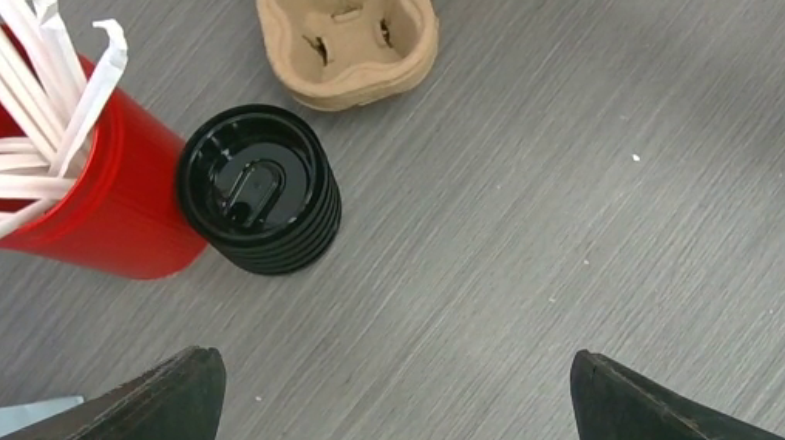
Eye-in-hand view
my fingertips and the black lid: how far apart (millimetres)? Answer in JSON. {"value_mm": 245}
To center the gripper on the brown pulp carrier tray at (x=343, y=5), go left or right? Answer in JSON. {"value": "left"}
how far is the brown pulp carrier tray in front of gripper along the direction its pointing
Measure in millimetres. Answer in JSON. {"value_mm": 329}
